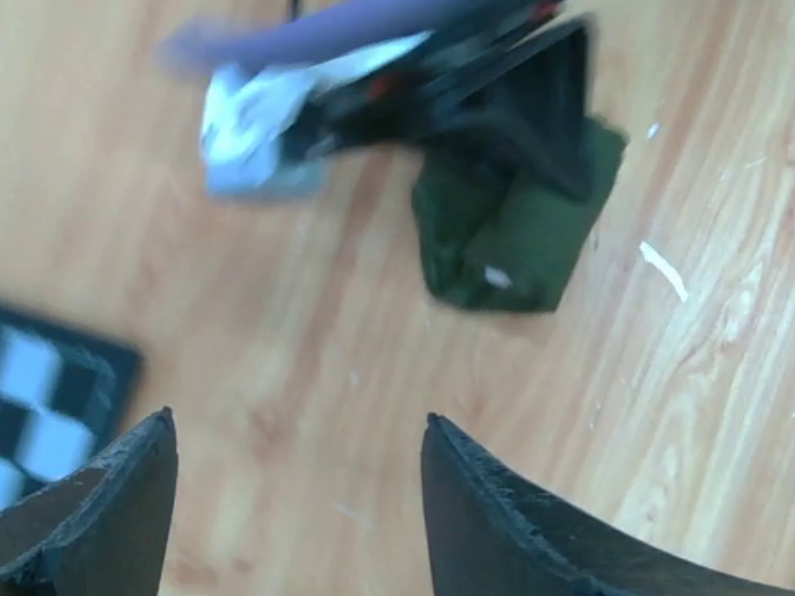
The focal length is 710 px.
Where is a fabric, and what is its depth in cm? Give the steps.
Position in the image: (503, 232)
Opposite edges: (419, 238), (600, 210)
Span in the image = √((600 - 419)² + (238 - 210)²) = 183 px
Physical span ≈ 8.6 cm
Distance from the camera = focal length × physical span / span in the image = 710 × 8.6 / 183 = 33.4 cm
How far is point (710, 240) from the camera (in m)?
0.335
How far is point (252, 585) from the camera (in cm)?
37.5
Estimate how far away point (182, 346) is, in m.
0.405
